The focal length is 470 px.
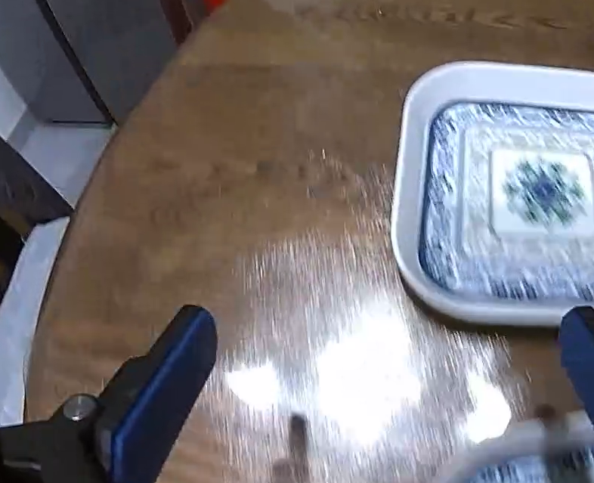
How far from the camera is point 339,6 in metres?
0.32

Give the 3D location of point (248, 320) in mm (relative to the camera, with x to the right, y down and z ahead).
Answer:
(-23, 37, 213)

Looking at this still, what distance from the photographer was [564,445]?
150 mm

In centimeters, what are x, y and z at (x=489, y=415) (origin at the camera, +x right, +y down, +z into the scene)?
(7.4, 7.3, 16.8)

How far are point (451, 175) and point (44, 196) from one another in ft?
2.52

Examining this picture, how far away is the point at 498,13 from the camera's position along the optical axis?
28.1cm

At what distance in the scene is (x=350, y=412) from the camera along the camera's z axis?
18.3 cm

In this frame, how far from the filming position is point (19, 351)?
619mm

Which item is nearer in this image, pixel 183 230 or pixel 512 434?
pixel 512 434

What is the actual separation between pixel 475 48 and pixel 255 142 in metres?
0.15

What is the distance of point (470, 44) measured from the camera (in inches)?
10.63

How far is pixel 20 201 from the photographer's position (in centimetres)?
70.6

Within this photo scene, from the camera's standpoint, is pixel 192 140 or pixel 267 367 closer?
pixel 267 367

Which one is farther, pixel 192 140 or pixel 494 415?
pixel 192 140

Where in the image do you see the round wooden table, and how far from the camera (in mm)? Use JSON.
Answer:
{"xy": [256, 84], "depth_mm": 288}

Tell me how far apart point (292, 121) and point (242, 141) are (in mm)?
32

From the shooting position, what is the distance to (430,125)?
23.8cm

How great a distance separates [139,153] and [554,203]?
24.3 centimetres
